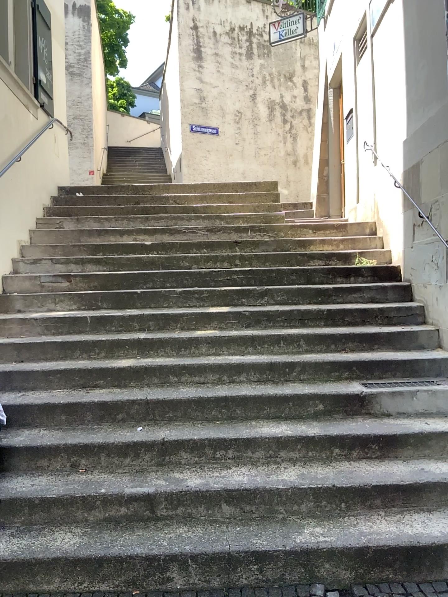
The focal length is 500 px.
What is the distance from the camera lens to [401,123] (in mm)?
4402

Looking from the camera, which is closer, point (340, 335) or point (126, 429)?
point (126, 429)

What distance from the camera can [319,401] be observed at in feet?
10.6

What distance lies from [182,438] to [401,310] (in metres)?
2.19

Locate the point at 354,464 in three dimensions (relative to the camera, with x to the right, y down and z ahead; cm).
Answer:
(72, 93, 277)

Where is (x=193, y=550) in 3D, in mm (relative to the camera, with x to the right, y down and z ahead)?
(-144, 1168, 2297)

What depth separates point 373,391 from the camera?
3297mm

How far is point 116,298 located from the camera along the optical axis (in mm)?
4348

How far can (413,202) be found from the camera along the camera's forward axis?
169 inches

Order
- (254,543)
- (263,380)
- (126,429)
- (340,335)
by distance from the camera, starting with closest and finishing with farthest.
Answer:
(254,543) < (126,429) < (263,380) < (340,335)

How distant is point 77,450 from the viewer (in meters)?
2.91

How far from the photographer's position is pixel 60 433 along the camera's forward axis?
3.01 meters

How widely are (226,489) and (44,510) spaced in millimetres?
950

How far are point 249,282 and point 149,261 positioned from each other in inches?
42.8

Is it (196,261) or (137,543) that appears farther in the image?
(196,261)

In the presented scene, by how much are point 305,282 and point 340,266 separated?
0.45m

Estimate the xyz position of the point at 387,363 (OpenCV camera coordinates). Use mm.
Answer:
(1165, 481, 3580)

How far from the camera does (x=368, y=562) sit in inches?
91.2

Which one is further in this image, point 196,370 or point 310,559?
point 196,370

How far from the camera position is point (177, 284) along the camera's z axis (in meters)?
4.52

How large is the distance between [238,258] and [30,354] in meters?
2.16

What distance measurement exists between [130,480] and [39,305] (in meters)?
2.15

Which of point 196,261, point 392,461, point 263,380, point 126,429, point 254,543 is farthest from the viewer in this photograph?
point 196,261
